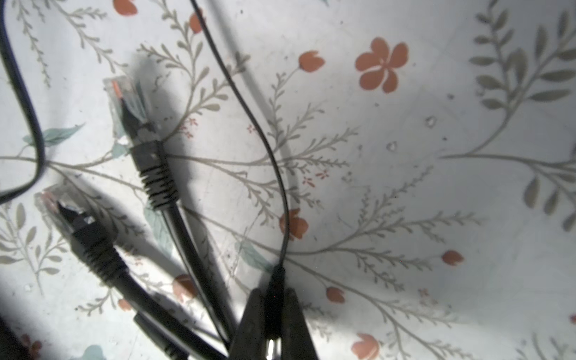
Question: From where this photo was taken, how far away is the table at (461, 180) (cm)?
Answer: 8.6

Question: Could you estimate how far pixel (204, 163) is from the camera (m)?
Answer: 0.089

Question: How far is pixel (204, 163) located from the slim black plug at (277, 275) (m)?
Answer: 0.049

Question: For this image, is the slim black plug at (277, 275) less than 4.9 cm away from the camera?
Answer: No

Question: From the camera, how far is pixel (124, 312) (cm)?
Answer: 10.5

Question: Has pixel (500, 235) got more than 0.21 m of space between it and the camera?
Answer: No

